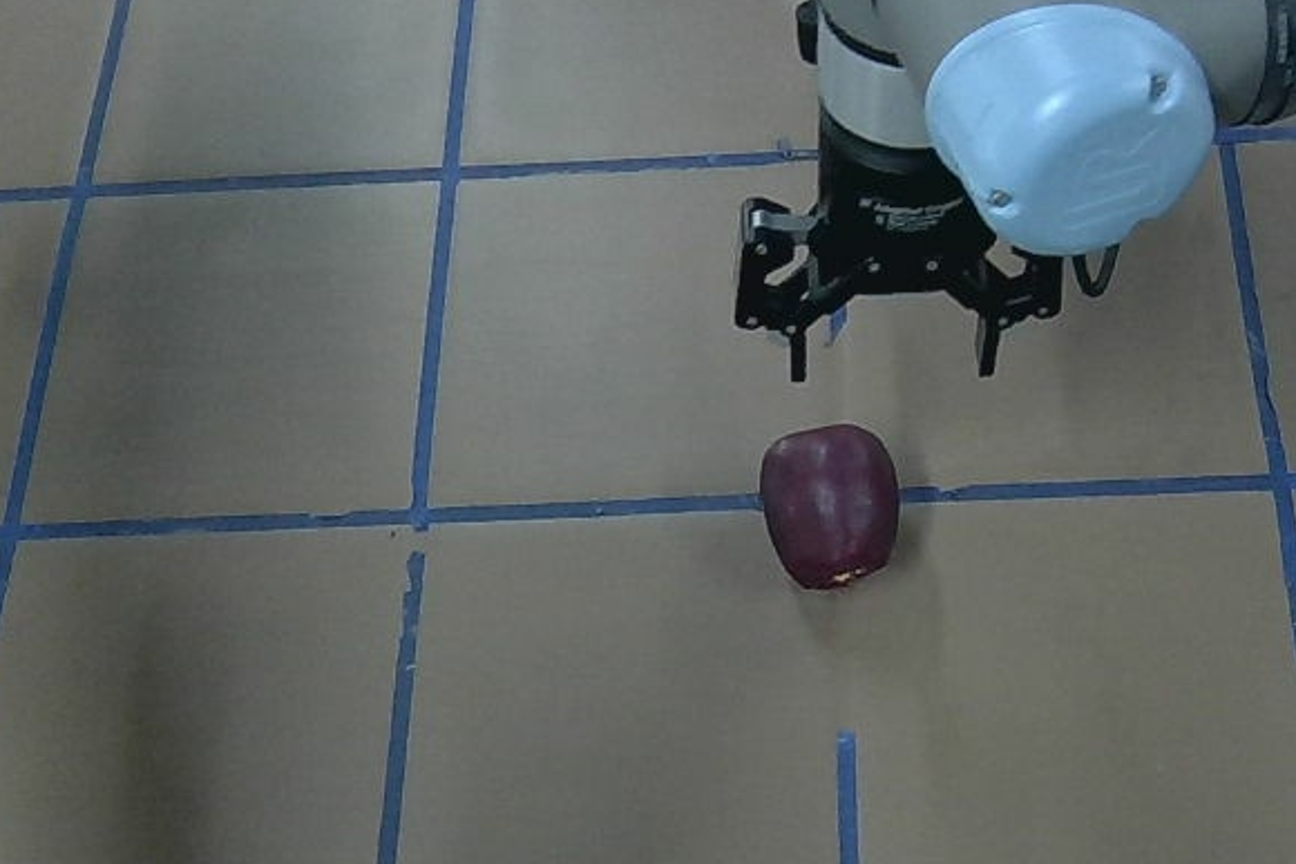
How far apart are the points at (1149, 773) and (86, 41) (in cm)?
84.2
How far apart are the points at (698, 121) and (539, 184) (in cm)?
10.9
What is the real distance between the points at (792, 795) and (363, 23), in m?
0.605
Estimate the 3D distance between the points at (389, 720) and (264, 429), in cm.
20.5
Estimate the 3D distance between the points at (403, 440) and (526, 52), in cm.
29.4
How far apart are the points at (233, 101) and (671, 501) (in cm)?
42.6
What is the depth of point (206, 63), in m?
1.042
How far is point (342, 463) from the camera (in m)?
0.910
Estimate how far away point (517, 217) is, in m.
0.980
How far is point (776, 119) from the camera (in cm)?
99.5
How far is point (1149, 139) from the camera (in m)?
0.453
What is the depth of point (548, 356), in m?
0.938
